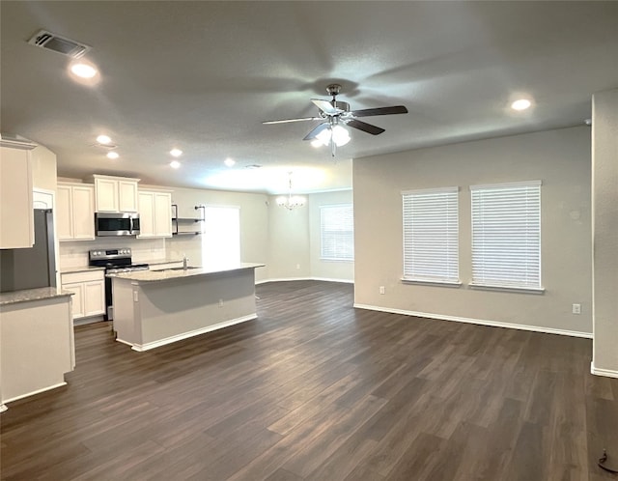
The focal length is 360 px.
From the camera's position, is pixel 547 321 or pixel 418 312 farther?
pixel 418 312

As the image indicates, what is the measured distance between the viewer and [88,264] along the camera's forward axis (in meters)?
6.49

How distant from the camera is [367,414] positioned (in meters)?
2.85

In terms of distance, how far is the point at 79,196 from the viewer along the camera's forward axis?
6.12 meters

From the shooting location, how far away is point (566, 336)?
4.70m

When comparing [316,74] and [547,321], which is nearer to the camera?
[316,74]

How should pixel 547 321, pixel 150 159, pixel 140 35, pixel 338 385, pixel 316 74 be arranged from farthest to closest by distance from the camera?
pixel 150 159 → pixel 547 321 → pixel 338 385 → pixel 316 74 → pixel 140 35

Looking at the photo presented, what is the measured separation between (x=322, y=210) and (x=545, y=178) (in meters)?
5.99

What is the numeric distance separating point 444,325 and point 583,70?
3.65 meters

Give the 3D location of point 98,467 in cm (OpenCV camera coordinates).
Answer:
(-134, 145, 227)

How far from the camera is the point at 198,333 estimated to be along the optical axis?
16.9ft

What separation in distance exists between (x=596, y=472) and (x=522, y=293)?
127 inches

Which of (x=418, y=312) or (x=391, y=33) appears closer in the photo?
(x=391, y=33)

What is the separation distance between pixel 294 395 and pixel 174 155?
4.01m

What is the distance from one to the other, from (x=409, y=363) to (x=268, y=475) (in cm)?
220

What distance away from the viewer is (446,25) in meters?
2.18

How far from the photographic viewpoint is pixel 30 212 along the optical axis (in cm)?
334

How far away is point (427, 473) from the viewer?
2.16m

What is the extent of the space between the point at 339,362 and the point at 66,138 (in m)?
4.26

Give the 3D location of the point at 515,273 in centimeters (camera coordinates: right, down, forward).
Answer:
(294, 48, 508)

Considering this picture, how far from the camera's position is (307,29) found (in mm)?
2182

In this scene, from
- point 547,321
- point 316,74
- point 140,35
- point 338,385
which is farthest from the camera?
point 547,321

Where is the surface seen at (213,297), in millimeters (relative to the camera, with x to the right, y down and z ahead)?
(-1448, 875, 5418)
